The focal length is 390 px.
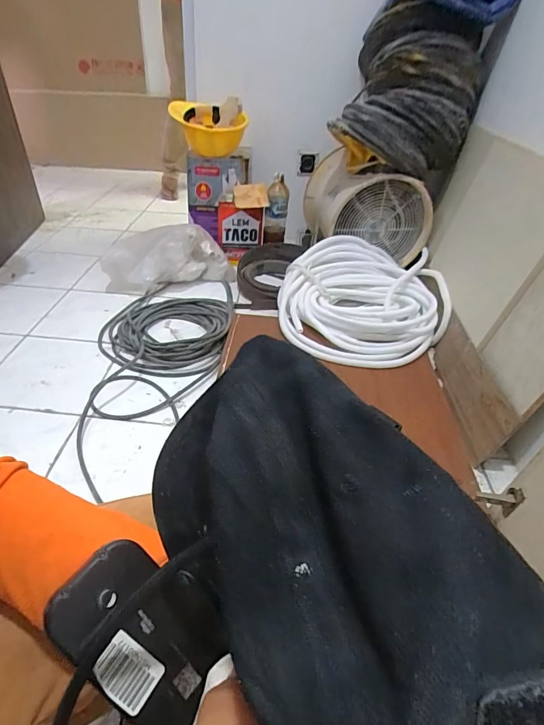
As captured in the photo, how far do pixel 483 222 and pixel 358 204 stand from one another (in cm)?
36.8

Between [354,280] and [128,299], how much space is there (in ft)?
2.56

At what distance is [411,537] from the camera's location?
0.10 m

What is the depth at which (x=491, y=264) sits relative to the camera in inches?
48.88

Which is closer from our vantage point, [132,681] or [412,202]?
[132,681]

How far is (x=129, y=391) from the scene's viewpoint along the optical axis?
0.98m

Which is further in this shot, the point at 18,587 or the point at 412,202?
the point at 412,202

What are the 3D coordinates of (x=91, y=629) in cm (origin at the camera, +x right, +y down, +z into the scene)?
(-7.4, 11.0, 14.1)

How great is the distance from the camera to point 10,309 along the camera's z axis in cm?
131.1

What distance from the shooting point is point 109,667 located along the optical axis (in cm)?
13.8

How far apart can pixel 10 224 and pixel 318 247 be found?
140.3 centimetres

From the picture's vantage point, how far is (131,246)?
1.43 meters

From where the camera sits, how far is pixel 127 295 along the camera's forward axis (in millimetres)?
1389

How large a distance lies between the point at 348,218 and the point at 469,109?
0.40 metres

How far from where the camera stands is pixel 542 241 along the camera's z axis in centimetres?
107.8

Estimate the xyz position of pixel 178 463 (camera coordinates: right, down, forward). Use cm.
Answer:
(-4.6, 4.9, 17.7)

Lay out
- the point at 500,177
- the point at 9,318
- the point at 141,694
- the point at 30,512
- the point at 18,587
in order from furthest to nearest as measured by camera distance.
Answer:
the point at 9,318, the point at 500,177, the point at 30,512, the point at 18,587, the point at 141,694

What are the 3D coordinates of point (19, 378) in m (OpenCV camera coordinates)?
(-0.686, 0.048, 0.982)

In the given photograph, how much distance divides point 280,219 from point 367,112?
0.48 m

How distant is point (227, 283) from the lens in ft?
5.34

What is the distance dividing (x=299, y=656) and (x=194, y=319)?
1241mm

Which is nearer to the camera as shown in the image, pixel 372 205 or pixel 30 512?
pixel 30 512

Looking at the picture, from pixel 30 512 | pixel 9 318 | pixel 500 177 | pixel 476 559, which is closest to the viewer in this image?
pixel 476 559
